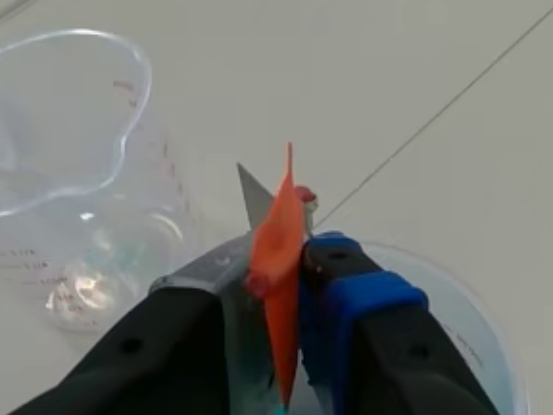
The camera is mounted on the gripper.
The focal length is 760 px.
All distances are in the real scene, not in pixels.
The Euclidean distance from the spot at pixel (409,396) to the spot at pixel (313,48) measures 32.8 cm.
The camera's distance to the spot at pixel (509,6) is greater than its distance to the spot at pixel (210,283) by 26.9 cm.
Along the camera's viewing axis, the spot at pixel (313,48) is 39.1 cm out.
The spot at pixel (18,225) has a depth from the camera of 24.6 cm.
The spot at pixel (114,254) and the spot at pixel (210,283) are 17.1 cm apart.
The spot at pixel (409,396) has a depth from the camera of 8.0 cm.
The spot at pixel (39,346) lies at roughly 31.5 cm from the camera.
